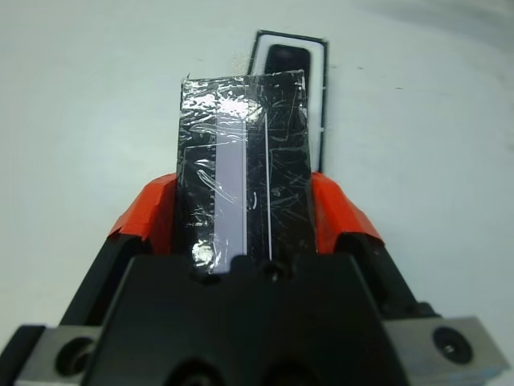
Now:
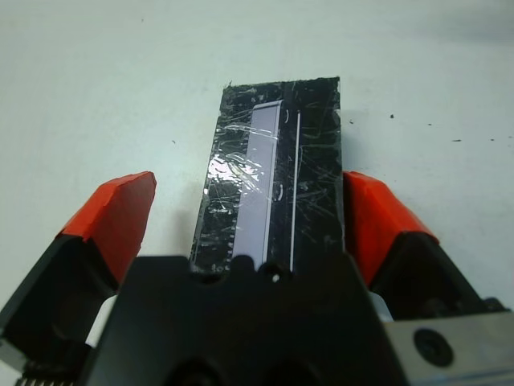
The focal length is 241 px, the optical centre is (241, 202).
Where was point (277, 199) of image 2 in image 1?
moved
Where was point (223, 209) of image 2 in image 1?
moved
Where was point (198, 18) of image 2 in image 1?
out of view
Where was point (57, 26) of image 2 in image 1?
out of view
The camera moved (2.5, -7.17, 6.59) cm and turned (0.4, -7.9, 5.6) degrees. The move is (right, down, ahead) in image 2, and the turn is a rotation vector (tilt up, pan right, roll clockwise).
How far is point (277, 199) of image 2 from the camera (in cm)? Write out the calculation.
Same point in image 1: it moved, so can't triangulate
Estimated depth ≈ 10.2 cm
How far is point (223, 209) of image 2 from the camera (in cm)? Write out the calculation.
Same point in image 1: it moved, so can't triangulate
Estimated depth ≈ 10.5 cm
